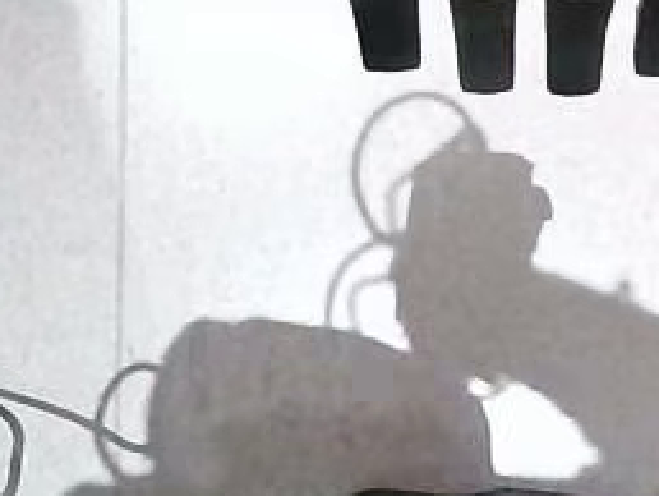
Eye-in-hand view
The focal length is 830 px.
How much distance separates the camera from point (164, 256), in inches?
Point (164, 256) sits about 22.5 in away.
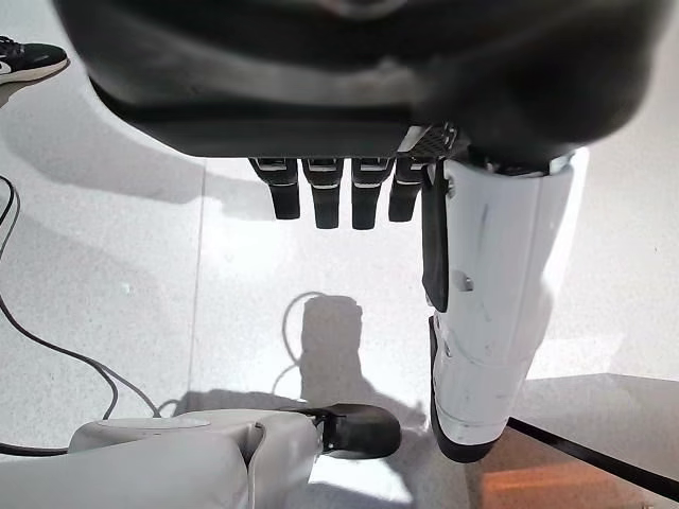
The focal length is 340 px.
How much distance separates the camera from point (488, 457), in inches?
Point (488, 457) sits about 18.0 in away.
